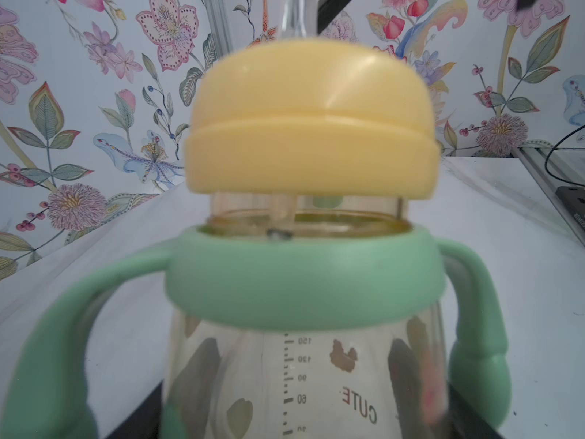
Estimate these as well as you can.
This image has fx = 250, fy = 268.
range to the spot at (463, 62): 483 millimeters
lens-to-spot at (546, 113) distance: 456 millimeters
the spot at (88, 202) depth estimate: 501 millimeters
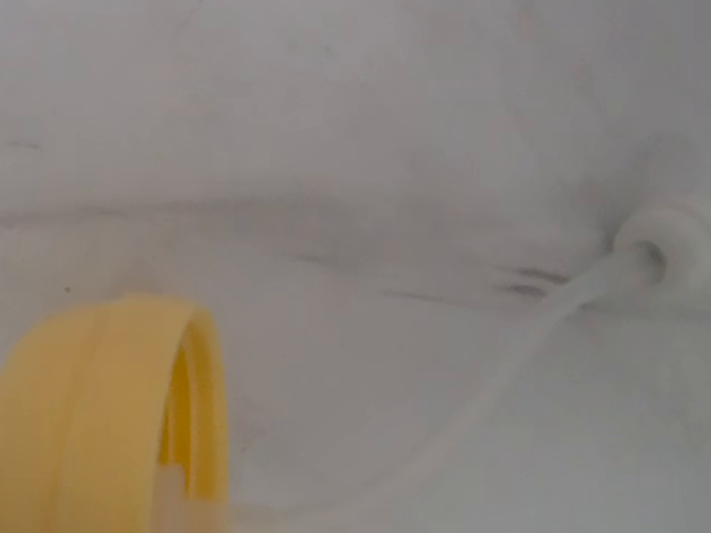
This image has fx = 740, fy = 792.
range to the spot at (632, 484): 186 millimeters
lens-to-spot at (64, 41) distance: 110 millimeters
the spot at (658, 514) depth estimate: 192 millimeters
